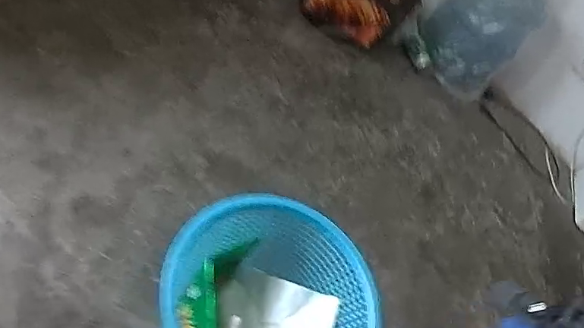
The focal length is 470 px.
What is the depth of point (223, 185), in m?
0.78
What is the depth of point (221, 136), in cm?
82.0
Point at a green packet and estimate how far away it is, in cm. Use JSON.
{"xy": [198, 304], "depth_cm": 51.6}
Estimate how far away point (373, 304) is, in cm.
48.8
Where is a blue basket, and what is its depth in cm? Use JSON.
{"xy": [304, 249], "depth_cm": 55.4}
